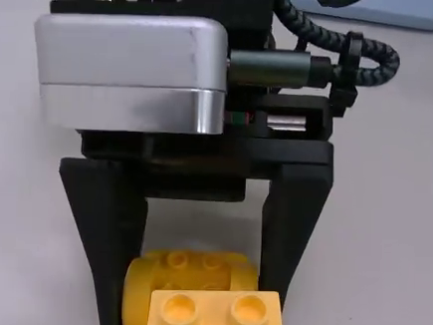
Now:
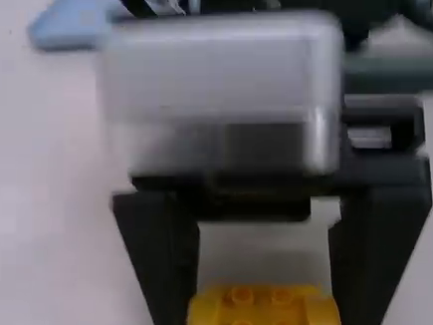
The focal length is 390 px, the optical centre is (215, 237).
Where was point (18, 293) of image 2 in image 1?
[58, 230]
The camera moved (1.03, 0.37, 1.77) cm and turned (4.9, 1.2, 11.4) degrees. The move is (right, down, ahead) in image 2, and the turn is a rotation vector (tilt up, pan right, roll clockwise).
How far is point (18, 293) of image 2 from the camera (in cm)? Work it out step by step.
Match in image 1: (58, 230)
Lens distortion: small
With the camera's turn undone = (58, 230) rotated by (-4.9, -1.2, -11.4) degrees = (53, 296)
Parallax in x = 53 - 18 = 35 px
Pixels from centre = 53 - 215 = -162 px
Depth = (focal length * move right - pixels from centre * move ahead) / parallax = (390 * 1.03 - (-162) * 1.77) / 35 = (401.7 - (-286.74)) / 35 = 688.44 / 35 = 19.7 cm
